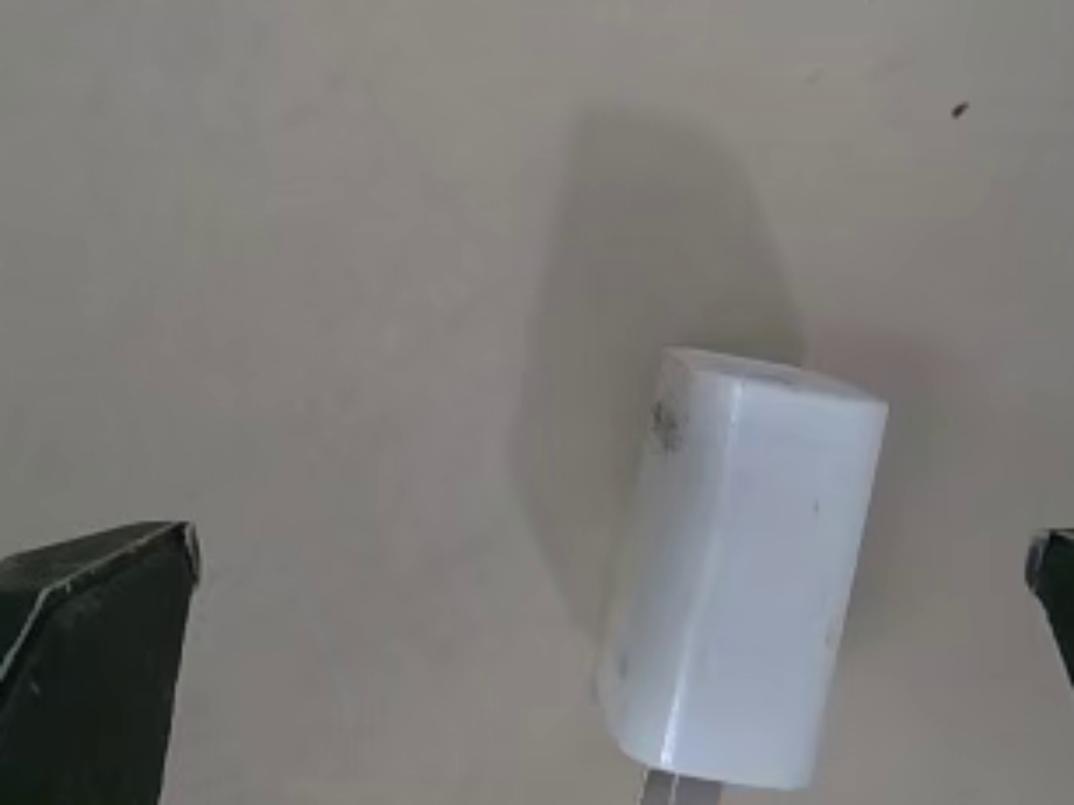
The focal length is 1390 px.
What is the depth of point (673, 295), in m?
0.191
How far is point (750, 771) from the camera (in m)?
0.169
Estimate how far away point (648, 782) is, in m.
0.197
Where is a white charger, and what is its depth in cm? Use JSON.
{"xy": [757, 463], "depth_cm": 16.6}
